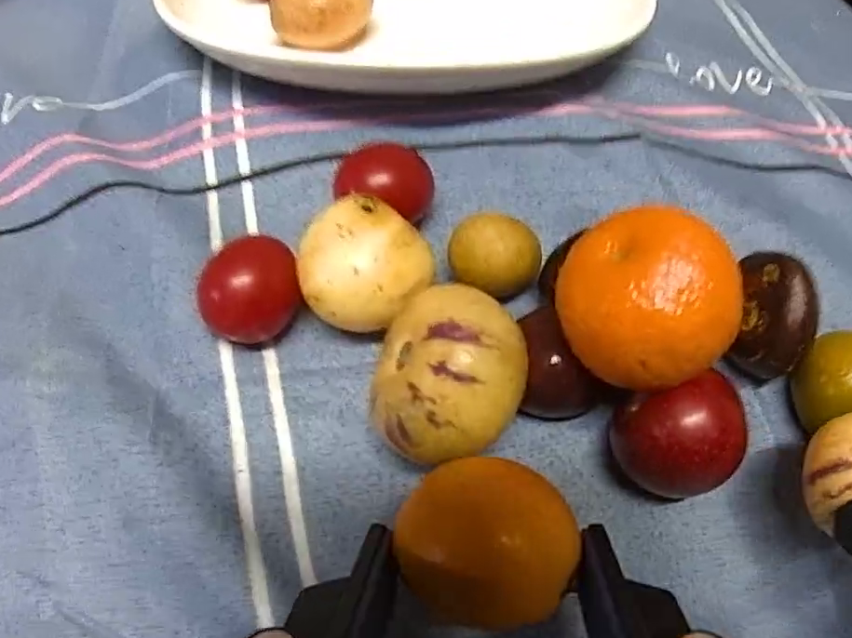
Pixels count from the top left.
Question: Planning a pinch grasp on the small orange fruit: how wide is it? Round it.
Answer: 4 cm

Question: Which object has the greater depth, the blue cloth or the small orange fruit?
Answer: the blue cloth

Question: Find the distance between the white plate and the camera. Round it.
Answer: 23 cm

